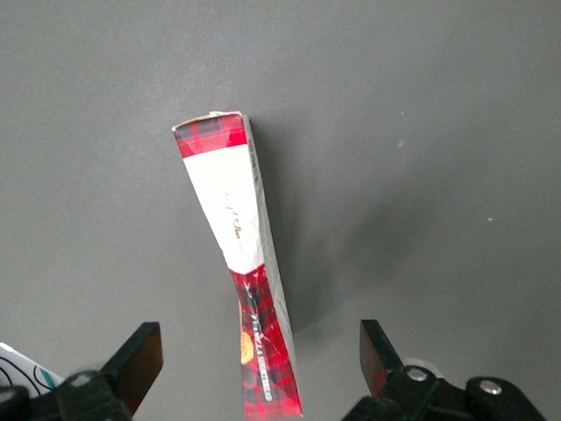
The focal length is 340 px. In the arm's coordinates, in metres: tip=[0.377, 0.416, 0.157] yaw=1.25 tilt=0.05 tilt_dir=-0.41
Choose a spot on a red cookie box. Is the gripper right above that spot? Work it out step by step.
Red cookie box: at (241, 262)
Going straight down, the gripper lands at: (262, 286)
Offset right in the picture ≈ -0.012 m
Offset up in the picture ≈ 0.016 m
Picture right, in the arm's axes = (cos(yaw), sin(yaw)) = (cos(1.25), sin(1.25)) = (0.315, 0.949)
Picture up, in the arm's axes = (-sin(yaw), cos(yaw)) = (-0.949, 0.315)
Move = offset right · picture right + offset up · picture up = -0.012 · (0.315, 0.949) + 0.016 · (-0.949, 0.315) = (-0.019, -0.006) m
Target = tip + move = (0.377, 0.416) + (-0.019, -0.006) = (0.358, 0.410) m
Distance to move = √((-0.019)² + (-0.006)²) = 0.01992 m
Lined up (within 0.02 m)? 0.01992 < 0.02, so yes
